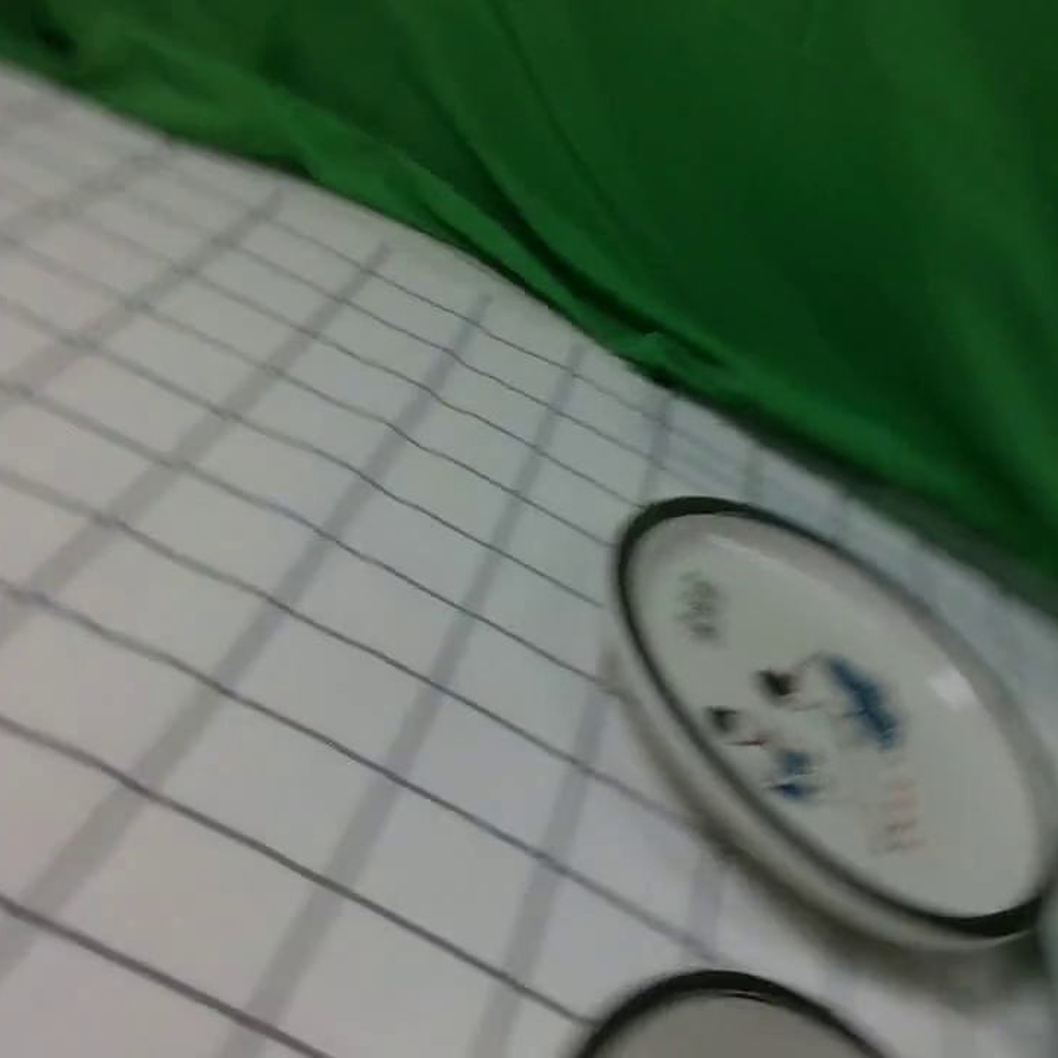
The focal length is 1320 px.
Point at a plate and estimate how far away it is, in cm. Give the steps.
Location: (829, 722)
Edge pixels: (617, 543), (1036, 905)
Apparent span = √((1036 - 617)² + (905 - 543)²) = 554 px
Physical span ≈ 17.2 cm
Distance = focal length · physical span / apparent span = 1320 · 17.2 / 554 = 41.0 cm
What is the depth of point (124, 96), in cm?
55.7
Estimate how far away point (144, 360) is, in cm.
42.4
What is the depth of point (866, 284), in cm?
63.6
